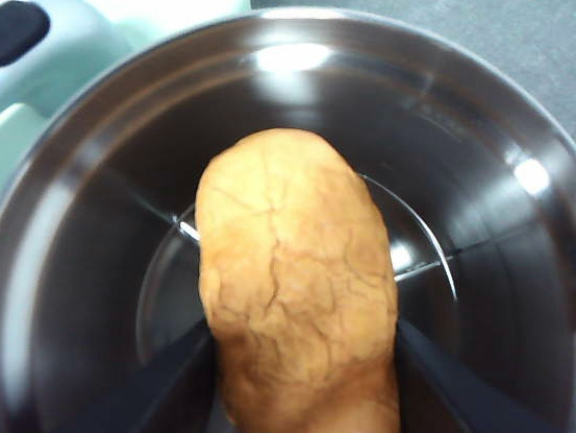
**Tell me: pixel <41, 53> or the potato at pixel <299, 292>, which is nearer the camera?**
the potato at pixel <299, 292>

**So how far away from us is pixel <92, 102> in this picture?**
11.2 cm

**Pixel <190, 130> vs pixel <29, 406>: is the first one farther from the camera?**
yes

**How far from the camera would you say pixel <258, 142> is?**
12.3 cm

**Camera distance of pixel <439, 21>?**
29.2 cm

